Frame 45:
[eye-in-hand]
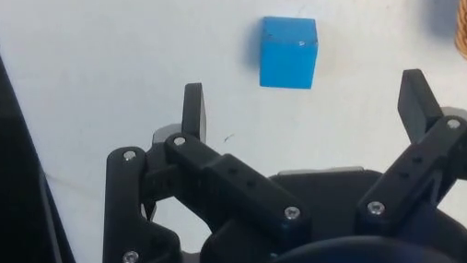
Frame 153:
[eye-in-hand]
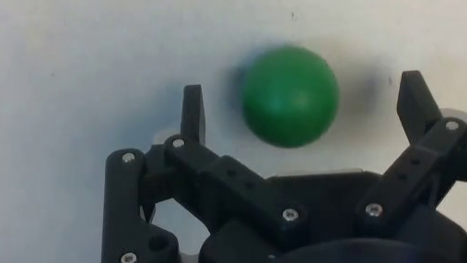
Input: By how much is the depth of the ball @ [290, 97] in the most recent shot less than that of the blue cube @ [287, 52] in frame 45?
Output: 287 millimetres.
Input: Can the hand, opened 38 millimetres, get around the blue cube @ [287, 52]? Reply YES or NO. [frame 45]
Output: NO.
